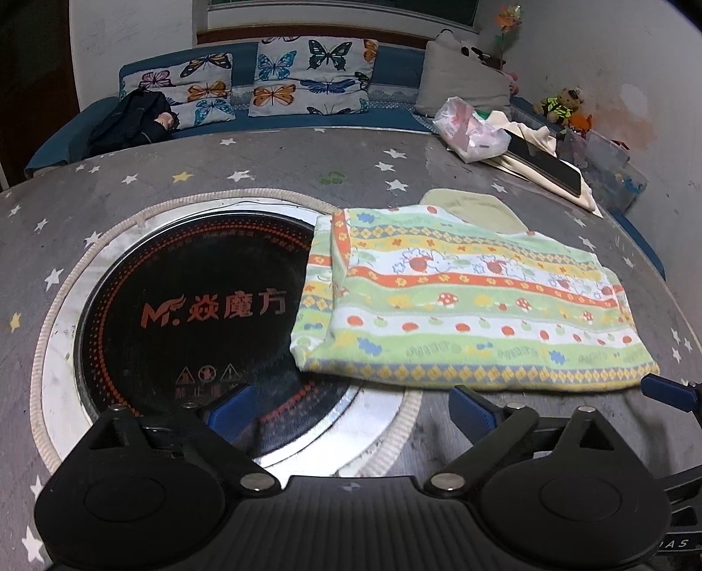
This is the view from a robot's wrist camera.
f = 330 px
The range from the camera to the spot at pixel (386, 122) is 141.4 centimetres.
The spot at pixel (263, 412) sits 18.4 centimetres from the camera.
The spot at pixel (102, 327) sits 20.1 centimetres from the camera.
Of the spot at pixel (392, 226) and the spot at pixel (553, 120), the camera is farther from the spot at pixel (553, 120).
